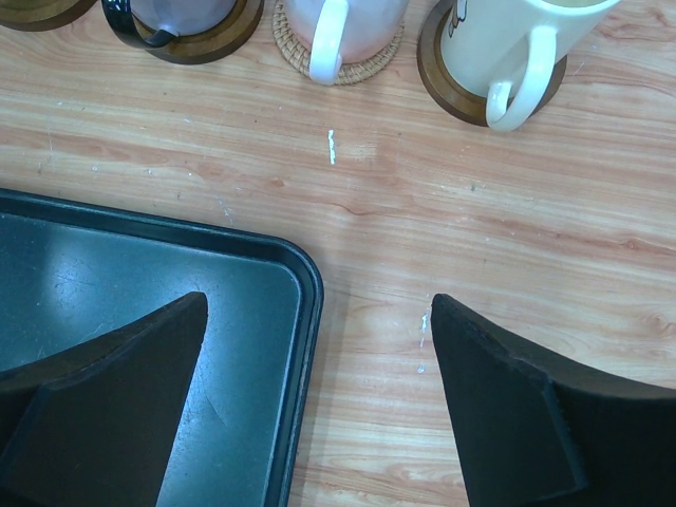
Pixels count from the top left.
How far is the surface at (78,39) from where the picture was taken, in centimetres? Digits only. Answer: 30.4
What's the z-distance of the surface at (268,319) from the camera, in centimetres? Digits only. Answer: 28.5
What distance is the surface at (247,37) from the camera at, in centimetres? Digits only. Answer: 30.5
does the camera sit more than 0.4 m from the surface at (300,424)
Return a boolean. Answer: False
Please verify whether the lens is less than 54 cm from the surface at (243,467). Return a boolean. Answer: True
